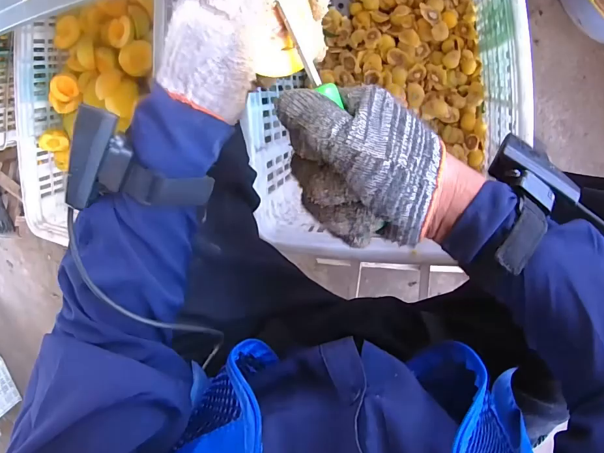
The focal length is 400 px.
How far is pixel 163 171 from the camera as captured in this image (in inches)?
9.86

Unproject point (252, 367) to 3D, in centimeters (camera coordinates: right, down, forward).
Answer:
(-4.4, 13.4, 36.1)

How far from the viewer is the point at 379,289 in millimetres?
845

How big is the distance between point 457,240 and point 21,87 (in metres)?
0.75

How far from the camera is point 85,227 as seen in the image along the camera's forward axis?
27.3 centimetres

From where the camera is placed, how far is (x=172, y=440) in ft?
0.88

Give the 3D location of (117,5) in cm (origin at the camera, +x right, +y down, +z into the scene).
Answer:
(-30.4, -37.2, 55.0)

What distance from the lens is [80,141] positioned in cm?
23.4

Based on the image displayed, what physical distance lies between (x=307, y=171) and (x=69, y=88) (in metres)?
0.59

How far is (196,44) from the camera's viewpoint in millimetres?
203

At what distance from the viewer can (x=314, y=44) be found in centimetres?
24.7

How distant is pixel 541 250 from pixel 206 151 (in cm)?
23.3

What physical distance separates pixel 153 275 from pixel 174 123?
11.6 centimetres

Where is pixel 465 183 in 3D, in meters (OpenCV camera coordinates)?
(0.102, -0.025, 0.234)

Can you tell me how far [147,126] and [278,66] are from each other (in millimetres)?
94

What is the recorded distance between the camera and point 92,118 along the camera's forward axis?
0.23 meters

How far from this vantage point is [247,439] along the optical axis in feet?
0.72
